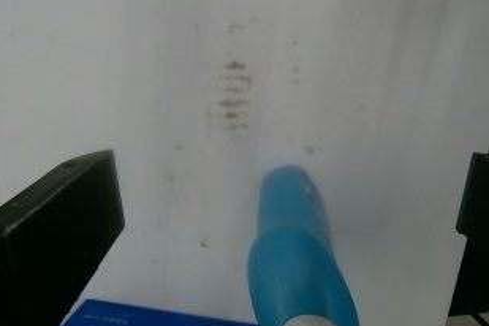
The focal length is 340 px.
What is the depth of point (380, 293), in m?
0.350
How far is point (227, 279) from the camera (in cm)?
35.9
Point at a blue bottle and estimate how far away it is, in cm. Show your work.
Pixel: (296, 269)
Opposite edges: (249, 275), (332, 249)
Size in the image = √((332 − 249)² + (275 − 249)²) = 87 px
Actual size ≈ 4.9 cm
Depth = focal length × actual size ÷ size in the image = 340 × 4.9 ÷ 87 = 19.1 cm
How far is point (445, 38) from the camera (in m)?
0.296
